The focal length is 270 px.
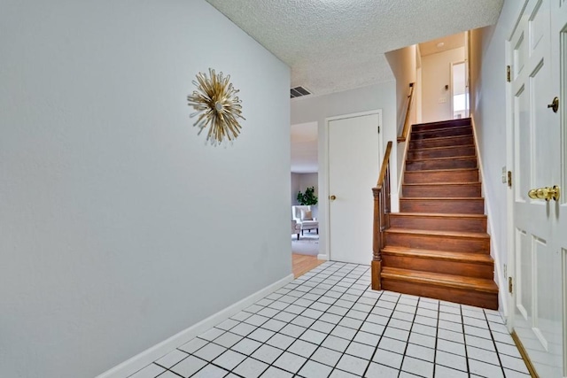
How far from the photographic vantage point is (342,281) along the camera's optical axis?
293 cm

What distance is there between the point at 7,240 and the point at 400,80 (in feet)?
14.0

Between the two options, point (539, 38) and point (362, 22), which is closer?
point (539, 38)

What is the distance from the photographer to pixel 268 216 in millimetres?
2656

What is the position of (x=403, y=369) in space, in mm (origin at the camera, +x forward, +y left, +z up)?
(1466, -642, -966)

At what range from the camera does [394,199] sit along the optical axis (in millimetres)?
3480

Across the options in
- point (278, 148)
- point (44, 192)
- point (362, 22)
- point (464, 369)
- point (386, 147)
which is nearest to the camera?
point (44, 192)

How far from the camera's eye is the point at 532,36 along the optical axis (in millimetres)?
1416

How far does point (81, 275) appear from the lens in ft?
4.21

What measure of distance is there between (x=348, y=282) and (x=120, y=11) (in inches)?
113

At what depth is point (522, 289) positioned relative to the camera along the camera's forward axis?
1623 mm

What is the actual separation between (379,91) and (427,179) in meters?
1.35

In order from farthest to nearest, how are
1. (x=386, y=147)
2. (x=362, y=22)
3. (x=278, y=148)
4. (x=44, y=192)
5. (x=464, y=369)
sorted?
(x=386, y=147)
(x=278, y=148)
(x=362, y=22)
(x=464, y=369)
(x=44, y=192)

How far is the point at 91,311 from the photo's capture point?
51.8 inches

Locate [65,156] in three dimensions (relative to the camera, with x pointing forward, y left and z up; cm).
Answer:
(123, 98, 15)

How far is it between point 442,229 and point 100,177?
10.2 ft

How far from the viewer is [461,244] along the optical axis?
2.67 m

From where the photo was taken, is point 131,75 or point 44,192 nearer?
point 44,192

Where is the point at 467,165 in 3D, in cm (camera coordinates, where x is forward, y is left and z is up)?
(364, -244, 32)

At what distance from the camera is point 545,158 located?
4.10ft

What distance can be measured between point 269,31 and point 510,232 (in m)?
2.37

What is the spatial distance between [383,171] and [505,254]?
1.38 m
